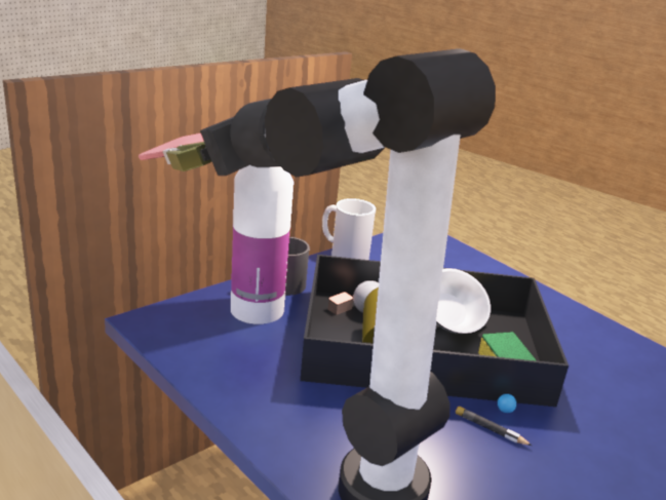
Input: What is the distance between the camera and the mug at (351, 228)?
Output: Around 134.6 centimeters.
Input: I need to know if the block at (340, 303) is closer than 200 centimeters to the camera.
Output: Yes.
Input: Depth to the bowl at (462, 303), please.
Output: Around 120.7 centimeters.
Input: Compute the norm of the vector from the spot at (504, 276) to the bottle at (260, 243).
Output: Around 43.4 centimeters.
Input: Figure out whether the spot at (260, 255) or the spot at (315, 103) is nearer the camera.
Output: The spot at (315, 103).
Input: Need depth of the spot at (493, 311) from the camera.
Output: Around 128.2 centimeters.
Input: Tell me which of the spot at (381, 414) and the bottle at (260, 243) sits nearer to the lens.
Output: The spot at (381, 414).
